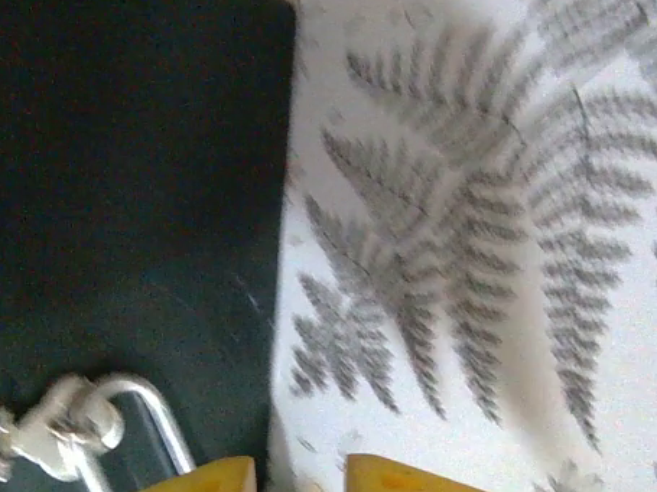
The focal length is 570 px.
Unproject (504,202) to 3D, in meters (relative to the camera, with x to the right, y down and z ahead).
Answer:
(0.032, -0.008, 0.105)

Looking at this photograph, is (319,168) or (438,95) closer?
(438,95)

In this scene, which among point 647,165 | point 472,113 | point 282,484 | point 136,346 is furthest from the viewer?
point 282,484

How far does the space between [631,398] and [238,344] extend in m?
0.10

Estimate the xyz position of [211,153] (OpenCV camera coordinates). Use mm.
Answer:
(-31, -24, 146)

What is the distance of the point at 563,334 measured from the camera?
0.308 feet

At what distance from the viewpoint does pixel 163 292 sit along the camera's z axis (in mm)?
139

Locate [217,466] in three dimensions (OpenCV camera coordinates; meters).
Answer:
(-0.017, 0.033, 0.083)

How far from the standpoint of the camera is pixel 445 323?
0.11m

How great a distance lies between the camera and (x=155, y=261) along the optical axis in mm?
137

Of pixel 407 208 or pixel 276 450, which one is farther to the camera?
pixel 276 450

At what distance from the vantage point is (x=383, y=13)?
0.14 metres

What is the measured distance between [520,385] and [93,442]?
9.3cm

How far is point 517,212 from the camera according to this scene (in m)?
0.10

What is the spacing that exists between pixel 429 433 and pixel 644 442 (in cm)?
4.2

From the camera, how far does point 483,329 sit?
10.7 cm

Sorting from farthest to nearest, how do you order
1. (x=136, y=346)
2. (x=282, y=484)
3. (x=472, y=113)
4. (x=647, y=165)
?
(x=282, y=484), (x=136, y=346), (x=472, y=113), (x=647, y=165)

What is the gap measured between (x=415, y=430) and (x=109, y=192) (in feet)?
0.28

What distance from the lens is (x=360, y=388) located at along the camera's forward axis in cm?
13.2

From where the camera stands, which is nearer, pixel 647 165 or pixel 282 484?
pixel 647 165

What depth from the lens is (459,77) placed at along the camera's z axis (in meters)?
0.12

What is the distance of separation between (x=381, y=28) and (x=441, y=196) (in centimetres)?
4.6

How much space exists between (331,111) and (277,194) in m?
0.03
